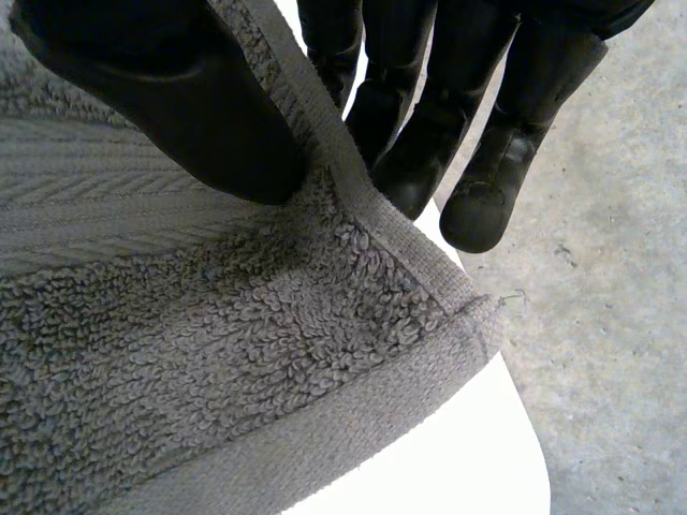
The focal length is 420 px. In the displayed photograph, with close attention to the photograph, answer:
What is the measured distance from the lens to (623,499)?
464 millimetres

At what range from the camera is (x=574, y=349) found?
1.525ft

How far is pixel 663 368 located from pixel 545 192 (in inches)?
8.43

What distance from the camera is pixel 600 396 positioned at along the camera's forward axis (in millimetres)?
459

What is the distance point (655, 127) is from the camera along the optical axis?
1.310 ft

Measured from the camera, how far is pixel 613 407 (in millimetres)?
454

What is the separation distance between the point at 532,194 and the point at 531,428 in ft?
0.901

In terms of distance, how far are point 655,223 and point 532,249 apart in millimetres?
114

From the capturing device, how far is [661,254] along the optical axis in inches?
16.23

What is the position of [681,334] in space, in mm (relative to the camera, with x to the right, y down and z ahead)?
(338, 80, 414)

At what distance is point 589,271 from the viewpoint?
0.446m

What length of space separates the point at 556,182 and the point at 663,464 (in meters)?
0.315

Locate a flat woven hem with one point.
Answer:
[354,429]

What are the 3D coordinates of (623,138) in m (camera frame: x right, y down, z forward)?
(0.279, -0.114, 0.413)

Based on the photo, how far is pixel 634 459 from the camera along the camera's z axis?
0.452 meters
